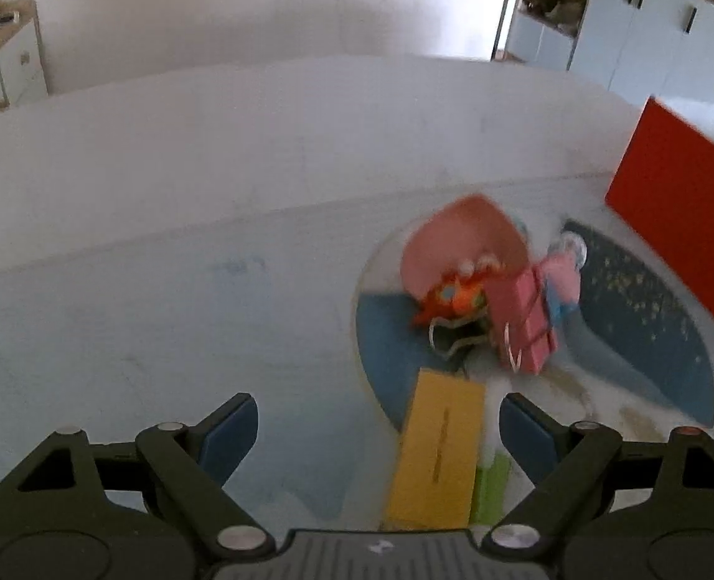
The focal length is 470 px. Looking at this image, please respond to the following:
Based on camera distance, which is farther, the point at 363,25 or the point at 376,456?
the point at 363,25

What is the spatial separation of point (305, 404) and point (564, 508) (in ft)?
0.51

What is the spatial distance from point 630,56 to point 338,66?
215.1 cm

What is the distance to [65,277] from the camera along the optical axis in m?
0.25

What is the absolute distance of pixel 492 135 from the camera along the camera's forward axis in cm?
41.5

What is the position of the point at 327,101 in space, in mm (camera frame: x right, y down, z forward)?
(-30, -184, 429)

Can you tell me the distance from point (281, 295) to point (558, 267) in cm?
15.5

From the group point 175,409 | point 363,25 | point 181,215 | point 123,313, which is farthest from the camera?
point 363,25

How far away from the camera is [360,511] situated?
0.577ft

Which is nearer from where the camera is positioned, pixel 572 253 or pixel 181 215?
pixel 572 253

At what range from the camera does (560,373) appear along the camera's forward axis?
233 millimetres

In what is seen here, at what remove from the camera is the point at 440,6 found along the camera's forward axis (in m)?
1.11

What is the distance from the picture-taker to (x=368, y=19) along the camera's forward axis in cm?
108.0

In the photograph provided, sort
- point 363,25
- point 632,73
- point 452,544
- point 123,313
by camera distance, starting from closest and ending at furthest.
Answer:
point 452,544 < point 123,313 < point 363,25 < point 632,73

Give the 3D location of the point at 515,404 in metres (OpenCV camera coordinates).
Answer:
(0.045, 0.033, 0.124)

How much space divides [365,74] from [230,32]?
2.308 feet

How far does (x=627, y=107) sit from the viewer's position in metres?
0.56

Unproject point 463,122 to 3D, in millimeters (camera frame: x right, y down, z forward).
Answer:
(103, -165, 427)

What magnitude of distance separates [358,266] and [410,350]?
65 mm

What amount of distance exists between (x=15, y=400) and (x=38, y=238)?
0.434 ft

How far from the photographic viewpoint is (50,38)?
2.595 feet

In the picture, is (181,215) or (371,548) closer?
(371,548)

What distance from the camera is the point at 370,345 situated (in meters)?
0.24
